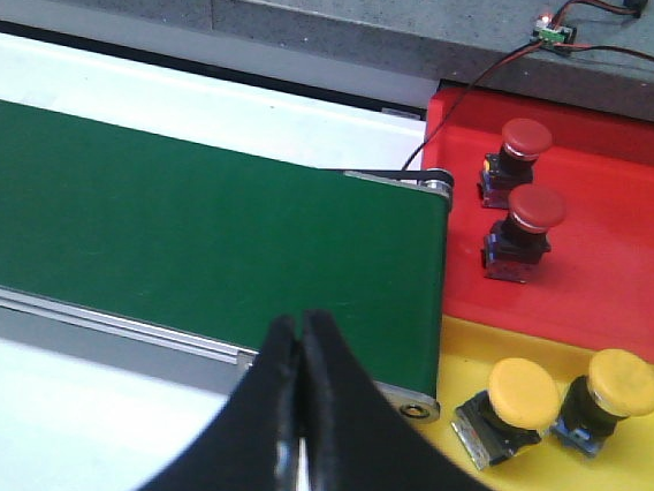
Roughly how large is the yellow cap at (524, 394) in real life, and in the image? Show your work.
Actual size ≈ 3.6 cm
Opposite edges: (488, 394), (559, 394)
Apparent size = 559 - 488 = 71 px
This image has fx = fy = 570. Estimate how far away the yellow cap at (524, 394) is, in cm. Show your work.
Depth = focal length × actual size / apparent size = 570 × 3.6 / 71 = 28.9 cm
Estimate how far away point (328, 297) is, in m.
0.339
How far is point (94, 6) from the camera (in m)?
0.542
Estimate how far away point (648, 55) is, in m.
0.465
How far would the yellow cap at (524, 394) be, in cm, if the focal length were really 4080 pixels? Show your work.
Depth = focal length × actual size / apparent size = 4080 × 3.6 / 71 = 206.9 cm
